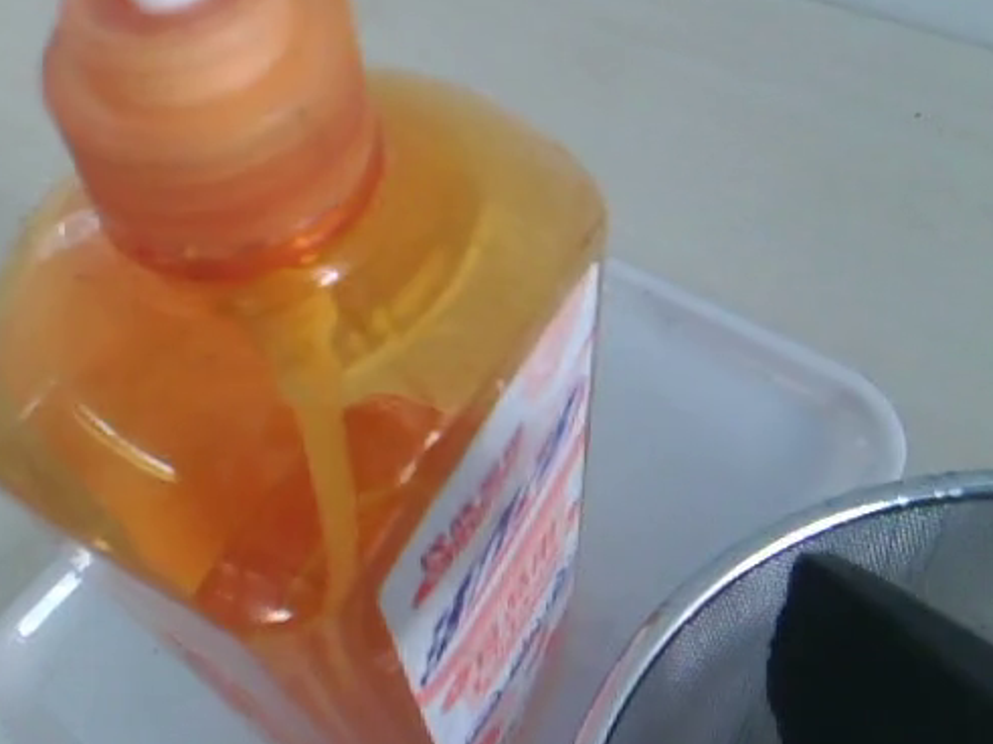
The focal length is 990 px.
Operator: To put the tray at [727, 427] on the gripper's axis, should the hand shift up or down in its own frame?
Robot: down
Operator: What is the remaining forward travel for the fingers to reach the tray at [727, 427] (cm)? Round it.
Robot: 19
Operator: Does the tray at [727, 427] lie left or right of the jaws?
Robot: right
